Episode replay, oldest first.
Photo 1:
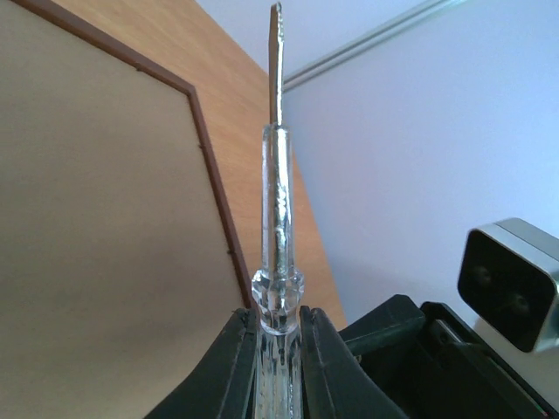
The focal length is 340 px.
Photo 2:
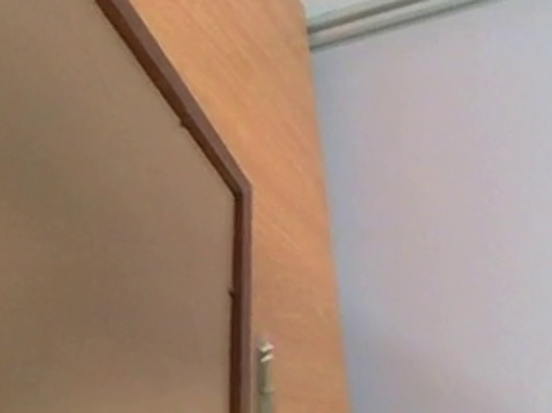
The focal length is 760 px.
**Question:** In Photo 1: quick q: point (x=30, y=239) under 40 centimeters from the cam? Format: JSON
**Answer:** {"answer": true}

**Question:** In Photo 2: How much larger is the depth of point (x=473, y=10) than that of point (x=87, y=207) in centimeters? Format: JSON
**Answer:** {"answer_cm": 54.7}

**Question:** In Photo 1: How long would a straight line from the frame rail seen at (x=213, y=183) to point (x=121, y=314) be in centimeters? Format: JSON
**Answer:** {"answer_cm": 20.6}

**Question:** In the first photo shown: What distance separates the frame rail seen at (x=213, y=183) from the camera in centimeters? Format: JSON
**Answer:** {"answer_cm": 41.6}

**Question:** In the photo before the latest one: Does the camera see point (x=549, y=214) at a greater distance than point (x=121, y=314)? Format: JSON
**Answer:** {"answer": true}

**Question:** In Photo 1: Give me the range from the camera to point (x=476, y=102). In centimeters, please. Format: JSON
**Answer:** {"answer_cm": 69.5}

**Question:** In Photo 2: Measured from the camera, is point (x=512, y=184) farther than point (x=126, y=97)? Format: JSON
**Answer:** {"answer": true}

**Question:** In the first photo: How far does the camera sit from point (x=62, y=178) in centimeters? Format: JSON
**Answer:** {"answer_cm": 23.7}

